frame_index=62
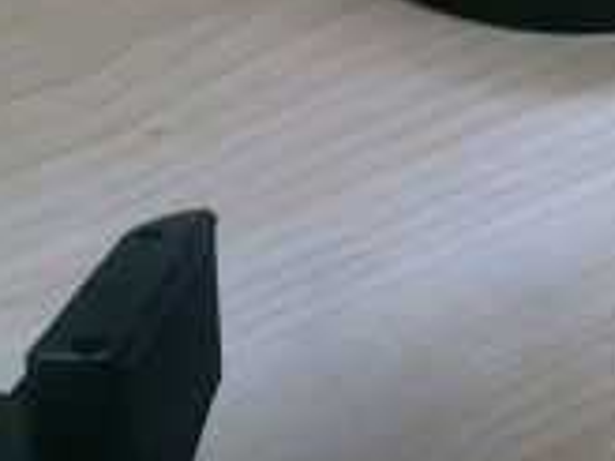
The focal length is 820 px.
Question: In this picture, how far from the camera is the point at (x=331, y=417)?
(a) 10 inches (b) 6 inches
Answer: b

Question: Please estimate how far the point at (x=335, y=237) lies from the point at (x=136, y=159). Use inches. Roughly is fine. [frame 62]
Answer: 2 inches

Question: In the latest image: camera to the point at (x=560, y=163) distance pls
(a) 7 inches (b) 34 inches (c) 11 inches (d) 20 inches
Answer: a

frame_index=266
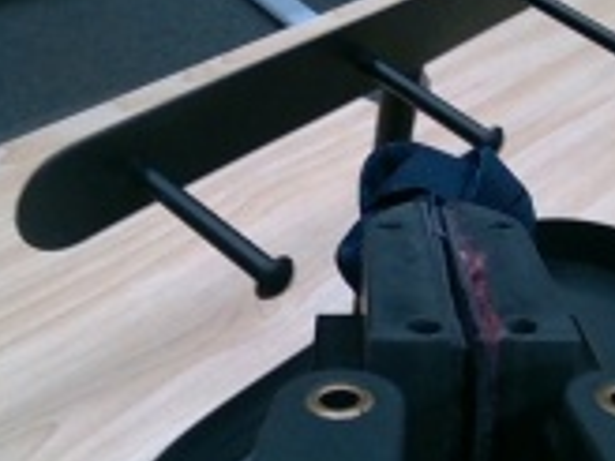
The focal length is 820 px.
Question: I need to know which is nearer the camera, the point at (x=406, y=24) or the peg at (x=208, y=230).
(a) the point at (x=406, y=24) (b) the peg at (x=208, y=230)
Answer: b

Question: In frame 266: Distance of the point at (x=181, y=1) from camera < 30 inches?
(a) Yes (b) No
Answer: b

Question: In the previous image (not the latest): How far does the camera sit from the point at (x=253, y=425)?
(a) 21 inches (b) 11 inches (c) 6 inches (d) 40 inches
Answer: c

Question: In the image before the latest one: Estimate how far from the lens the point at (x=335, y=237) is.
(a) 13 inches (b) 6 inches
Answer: b

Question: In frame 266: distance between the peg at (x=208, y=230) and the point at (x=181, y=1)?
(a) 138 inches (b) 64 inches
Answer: b

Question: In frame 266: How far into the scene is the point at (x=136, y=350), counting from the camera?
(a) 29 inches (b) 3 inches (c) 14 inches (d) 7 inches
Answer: c

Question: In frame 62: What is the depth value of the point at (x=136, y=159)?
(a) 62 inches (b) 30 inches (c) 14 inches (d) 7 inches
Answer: d

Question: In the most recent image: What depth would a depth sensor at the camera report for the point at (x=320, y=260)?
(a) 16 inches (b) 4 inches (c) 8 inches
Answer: a

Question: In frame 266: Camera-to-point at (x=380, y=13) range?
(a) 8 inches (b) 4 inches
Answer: a

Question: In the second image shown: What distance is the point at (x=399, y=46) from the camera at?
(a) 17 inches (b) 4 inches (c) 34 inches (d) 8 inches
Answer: d

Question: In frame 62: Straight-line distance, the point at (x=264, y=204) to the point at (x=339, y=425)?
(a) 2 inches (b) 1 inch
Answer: a

